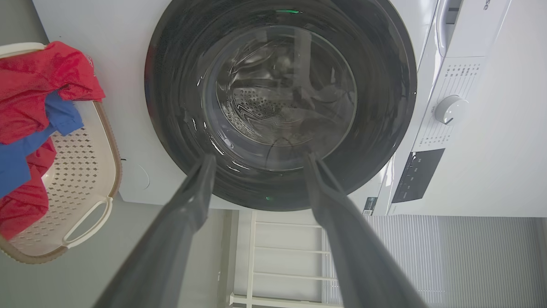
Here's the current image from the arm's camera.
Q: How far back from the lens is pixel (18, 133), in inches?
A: 12.7 in
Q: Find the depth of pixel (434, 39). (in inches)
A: 14.3 in
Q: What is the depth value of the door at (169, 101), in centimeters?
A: 41.7 cm
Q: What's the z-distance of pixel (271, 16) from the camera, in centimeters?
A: 35.1 cm
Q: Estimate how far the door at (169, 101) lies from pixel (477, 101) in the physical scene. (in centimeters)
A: 60.6 cm
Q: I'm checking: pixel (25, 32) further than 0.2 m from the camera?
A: Yes
